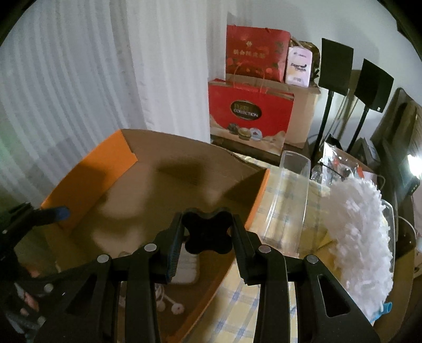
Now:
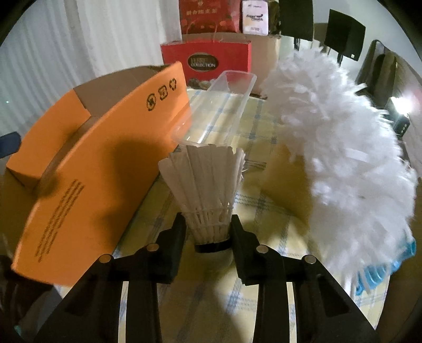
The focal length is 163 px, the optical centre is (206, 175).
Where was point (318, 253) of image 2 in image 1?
hidden
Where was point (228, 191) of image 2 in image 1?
hidden
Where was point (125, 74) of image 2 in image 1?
[197, 147]
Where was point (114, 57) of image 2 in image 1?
[164, 98]
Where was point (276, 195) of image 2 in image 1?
hidden
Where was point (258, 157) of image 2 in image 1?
[304, 244]
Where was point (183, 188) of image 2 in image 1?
hidden
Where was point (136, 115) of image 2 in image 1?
hidden
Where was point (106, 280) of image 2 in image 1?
on the gripper
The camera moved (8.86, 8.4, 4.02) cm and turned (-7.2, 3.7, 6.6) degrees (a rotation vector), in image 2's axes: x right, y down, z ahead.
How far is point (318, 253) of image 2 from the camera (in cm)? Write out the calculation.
Match in image 1: hidden, so can't triangulate
Depth ≈ 11.3 cm
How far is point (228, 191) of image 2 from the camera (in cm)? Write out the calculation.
Match in image 1: hidden, so can't triangulate
Depth ≈ 9.8 cm
